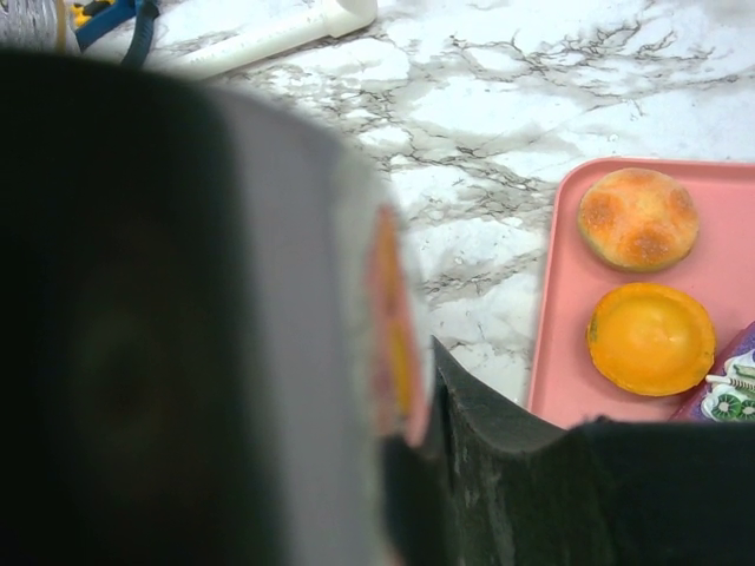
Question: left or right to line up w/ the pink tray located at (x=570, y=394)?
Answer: Right!

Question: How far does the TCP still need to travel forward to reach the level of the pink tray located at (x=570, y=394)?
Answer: About 4.4 cm, forward only.

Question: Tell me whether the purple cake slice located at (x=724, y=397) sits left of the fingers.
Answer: no

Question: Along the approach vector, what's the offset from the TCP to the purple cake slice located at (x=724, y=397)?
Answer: Approximately 1.8 cm.

